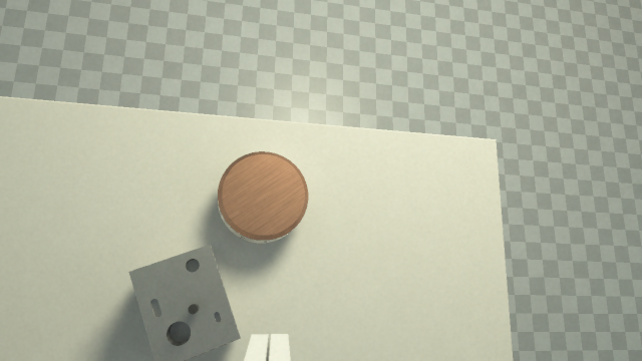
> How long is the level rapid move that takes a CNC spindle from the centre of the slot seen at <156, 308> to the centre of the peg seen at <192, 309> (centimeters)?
3
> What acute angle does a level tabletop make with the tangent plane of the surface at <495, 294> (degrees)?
0
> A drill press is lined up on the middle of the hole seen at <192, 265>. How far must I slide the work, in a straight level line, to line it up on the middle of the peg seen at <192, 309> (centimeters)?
3
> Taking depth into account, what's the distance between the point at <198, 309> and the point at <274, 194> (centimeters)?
13
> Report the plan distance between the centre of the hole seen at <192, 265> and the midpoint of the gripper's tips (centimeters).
6
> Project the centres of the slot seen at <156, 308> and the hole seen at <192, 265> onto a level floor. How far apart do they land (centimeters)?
4
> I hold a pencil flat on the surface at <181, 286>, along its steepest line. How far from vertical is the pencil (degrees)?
90
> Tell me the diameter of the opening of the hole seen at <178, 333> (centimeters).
2
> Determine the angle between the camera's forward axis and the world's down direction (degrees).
18
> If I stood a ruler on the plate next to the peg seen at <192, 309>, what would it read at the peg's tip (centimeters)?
2
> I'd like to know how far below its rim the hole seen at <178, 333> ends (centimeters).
3
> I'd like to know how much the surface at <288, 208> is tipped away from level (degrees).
0
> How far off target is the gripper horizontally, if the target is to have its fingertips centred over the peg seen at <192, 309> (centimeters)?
4
